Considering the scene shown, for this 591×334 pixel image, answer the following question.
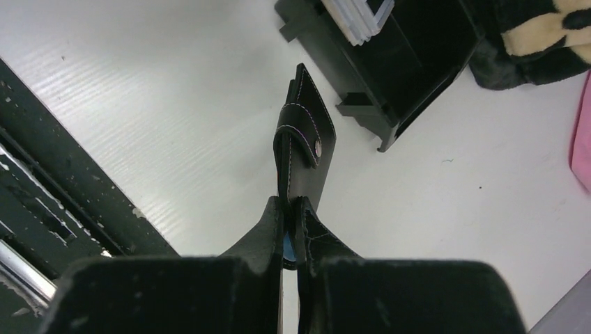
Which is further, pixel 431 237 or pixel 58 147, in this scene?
pixel 431 237

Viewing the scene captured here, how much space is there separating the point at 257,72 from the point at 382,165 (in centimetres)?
17.1

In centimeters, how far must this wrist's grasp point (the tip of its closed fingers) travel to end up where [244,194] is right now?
15.2

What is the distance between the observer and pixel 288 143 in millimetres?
140

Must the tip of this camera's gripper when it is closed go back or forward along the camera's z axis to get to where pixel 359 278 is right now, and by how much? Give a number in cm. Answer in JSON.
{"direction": "back", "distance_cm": 11.7}

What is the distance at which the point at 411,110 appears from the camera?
291mm

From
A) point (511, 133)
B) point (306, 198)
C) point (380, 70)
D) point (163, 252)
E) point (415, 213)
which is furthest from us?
point (511, 133)

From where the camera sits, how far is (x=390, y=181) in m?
0.349

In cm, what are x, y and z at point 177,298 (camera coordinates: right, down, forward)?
(-1.2, 1.4, 3.1)

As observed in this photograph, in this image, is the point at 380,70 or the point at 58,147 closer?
the point at 58,147

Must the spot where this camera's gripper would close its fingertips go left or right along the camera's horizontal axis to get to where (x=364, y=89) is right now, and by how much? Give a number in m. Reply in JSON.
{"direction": "right", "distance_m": 0.056}

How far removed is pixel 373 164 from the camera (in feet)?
1.105

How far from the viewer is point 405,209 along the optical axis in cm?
36.4

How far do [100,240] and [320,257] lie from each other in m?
0.255

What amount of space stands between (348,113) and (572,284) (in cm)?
54.1

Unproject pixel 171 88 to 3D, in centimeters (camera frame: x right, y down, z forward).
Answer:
(-10.5, -6.8, 25.5)

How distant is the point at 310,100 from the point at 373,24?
117 millimetres

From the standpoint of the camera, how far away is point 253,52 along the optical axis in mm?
272

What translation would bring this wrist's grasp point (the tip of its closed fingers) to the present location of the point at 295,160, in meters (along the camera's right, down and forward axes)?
(0.002, -0.020, -0.007)

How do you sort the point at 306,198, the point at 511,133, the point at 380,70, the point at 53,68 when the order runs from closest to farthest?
the point at 306,198 < the point at 53,68 < the point at 380,70 < the point at 511,133

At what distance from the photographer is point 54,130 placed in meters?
0.235

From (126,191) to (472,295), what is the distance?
281 millimetres

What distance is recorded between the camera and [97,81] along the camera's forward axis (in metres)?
0.237

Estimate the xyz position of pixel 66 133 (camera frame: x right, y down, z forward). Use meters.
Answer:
(-0.181, -0.027, 0.238)

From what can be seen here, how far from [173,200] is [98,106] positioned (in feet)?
0.322

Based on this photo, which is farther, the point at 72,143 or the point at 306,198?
the point at 72,143

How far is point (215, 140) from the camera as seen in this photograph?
275 mm
